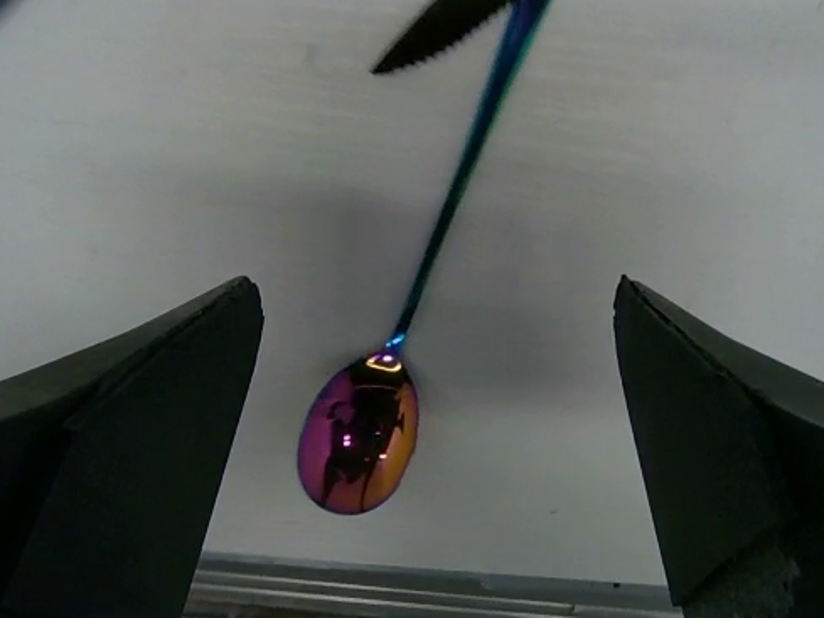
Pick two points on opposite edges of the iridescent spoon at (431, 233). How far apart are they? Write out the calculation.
Actual span ≈ 17.3 cm
Edges: (331, 511), (517, 0)
Span in pixels = √((517 − 331)² + (511 − 0)²) = 544 px
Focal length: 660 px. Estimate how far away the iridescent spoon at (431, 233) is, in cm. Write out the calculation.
Depth = focal length × actual span ÷ span in pixels = 660 × 17.3 ÷ 544 = 21.0 cm
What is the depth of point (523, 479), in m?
0.25
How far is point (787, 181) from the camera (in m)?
0.20
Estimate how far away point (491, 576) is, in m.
0.27
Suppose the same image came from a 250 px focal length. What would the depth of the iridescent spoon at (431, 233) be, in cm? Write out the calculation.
Depth = focal length × actual span ÷ span in pixels = 250 × 17.3 ÷ 544 = 8.0 cm
